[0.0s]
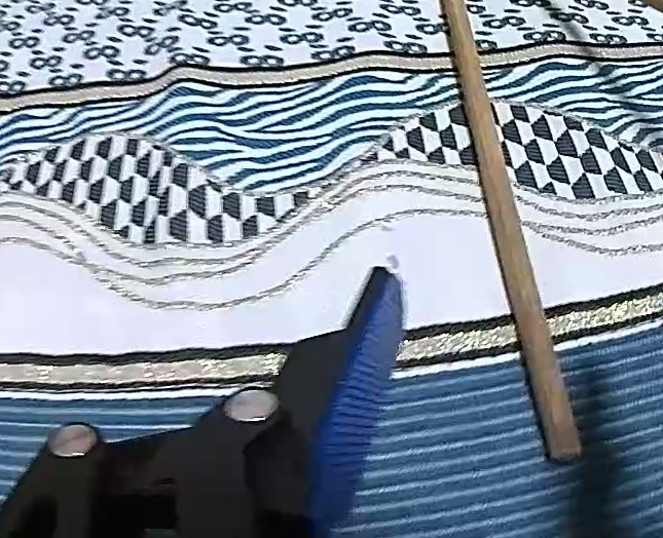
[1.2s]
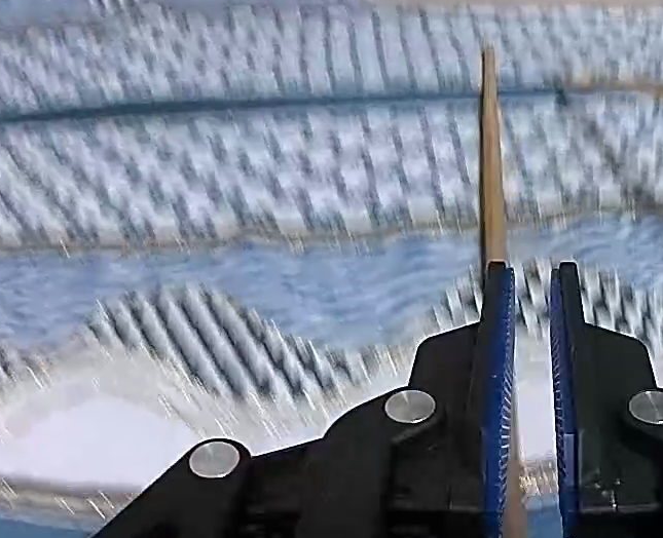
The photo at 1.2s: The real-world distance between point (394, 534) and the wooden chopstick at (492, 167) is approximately nineteen centimetres.
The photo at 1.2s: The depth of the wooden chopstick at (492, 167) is twenty-four centimetres.
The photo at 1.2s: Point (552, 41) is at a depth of twenty-nine centimetres.
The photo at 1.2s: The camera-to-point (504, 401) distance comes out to nine centimetres.
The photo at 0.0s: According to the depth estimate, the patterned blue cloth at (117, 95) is twenty centimetres from the camera.
